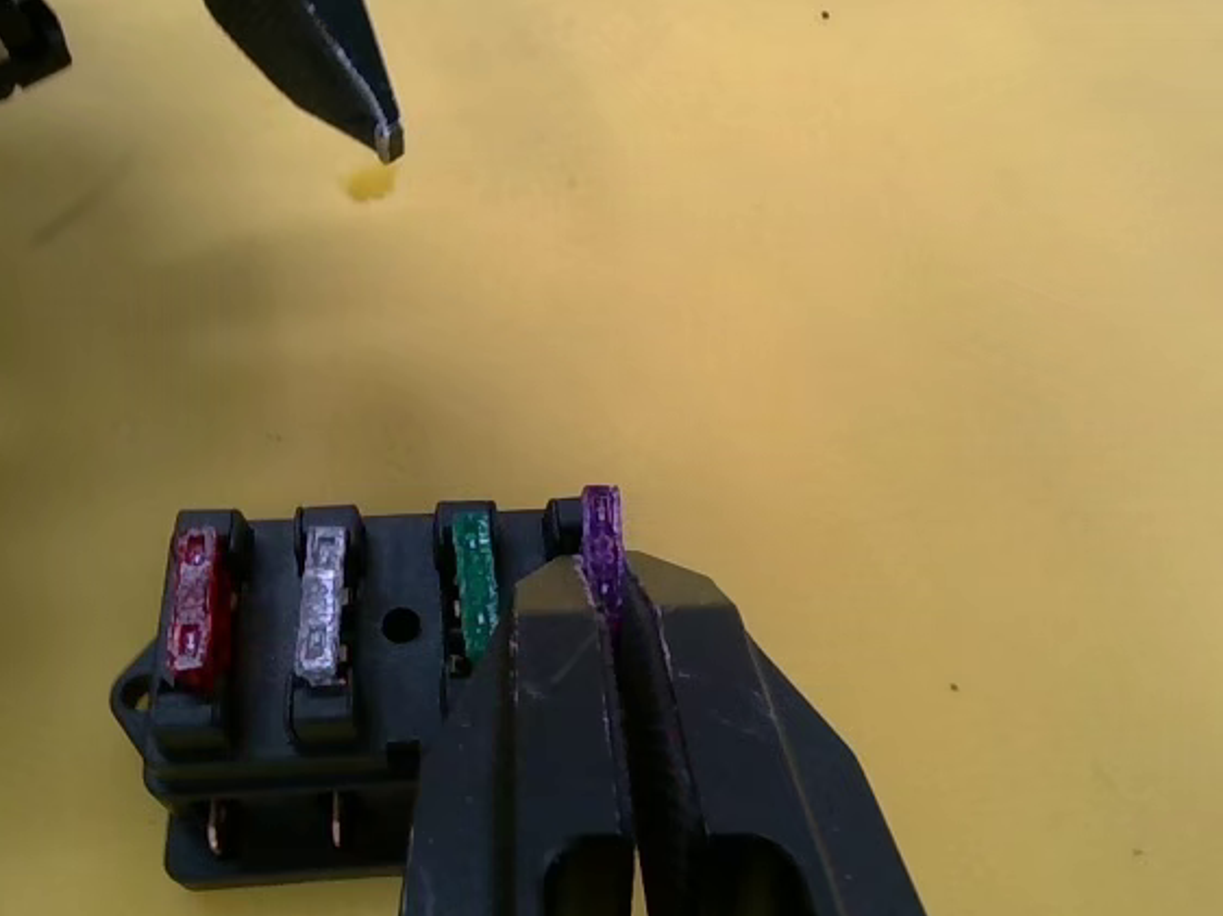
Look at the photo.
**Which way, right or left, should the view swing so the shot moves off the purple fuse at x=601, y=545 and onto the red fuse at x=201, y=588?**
left

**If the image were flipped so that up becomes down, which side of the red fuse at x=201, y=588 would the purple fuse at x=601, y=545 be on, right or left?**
right

